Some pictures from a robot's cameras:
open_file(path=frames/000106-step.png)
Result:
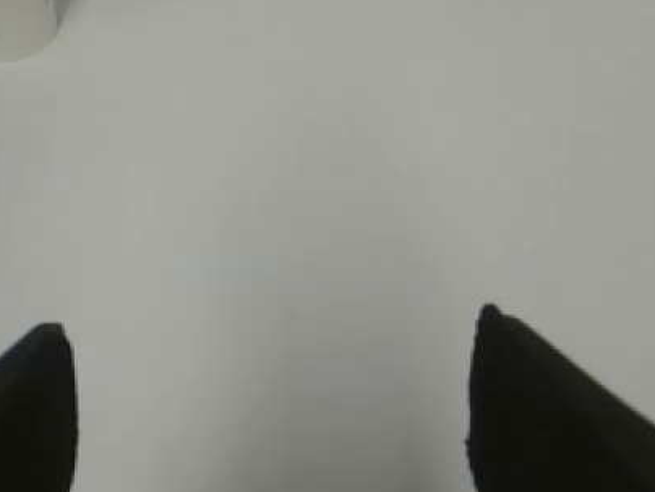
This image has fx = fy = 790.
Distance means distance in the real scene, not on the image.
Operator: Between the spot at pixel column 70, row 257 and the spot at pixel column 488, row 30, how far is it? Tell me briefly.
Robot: Just about 10.7 inches.
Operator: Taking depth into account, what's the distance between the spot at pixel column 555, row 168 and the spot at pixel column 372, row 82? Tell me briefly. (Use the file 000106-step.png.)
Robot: About 4.3 inches.
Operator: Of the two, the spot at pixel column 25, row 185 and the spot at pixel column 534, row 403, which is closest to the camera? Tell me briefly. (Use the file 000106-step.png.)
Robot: The spot at pixel column 534, row 403, it seems.
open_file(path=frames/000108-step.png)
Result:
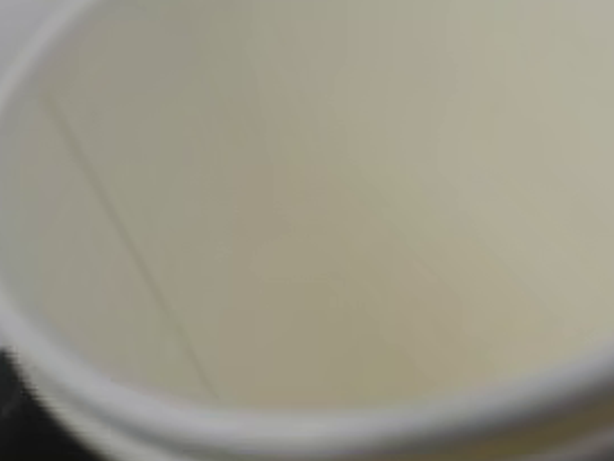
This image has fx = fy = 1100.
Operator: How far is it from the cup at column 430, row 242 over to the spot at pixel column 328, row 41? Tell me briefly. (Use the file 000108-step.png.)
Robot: Somewhere around 1.1 inches.
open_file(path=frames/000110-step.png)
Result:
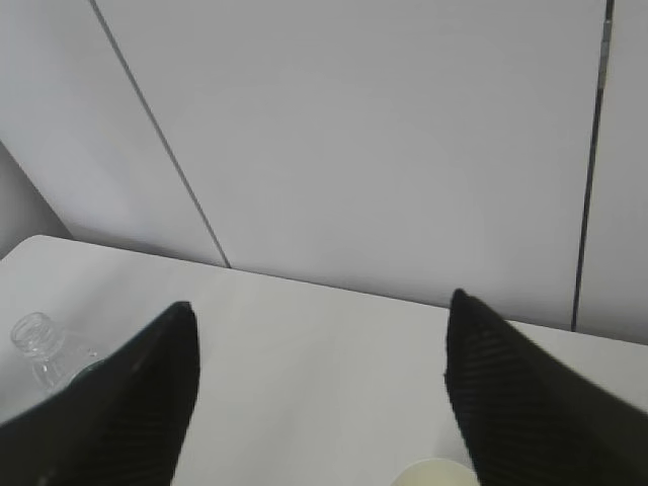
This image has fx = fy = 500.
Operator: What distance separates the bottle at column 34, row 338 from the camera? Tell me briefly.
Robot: Depth: 15.5 inches.
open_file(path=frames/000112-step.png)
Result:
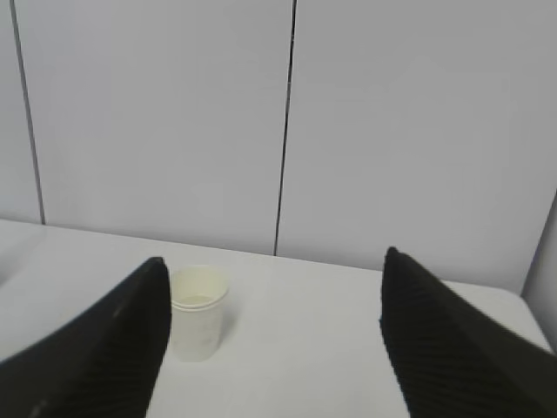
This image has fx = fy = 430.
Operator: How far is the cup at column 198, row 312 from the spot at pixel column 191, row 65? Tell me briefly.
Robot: 13.9 inches or so.
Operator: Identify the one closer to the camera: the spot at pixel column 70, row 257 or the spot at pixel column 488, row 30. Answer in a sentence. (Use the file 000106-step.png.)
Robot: That would be the spot at pixel column 70, row 257.
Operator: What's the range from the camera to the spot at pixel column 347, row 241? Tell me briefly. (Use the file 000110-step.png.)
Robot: Close to 20.9 inches.
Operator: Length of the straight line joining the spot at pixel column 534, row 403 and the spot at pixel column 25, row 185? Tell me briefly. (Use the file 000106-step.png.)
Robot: 13.6 inches
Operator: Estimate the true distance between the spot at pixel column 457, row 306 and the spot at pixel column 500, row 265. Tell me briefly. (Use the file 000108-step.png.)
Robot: About 0.3 inches apart.
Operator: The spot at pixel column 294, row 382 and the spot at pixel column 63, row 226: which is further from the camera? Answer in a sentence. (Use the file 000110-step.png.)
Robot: The spot at pixel column 63, row 226 is the farther one.
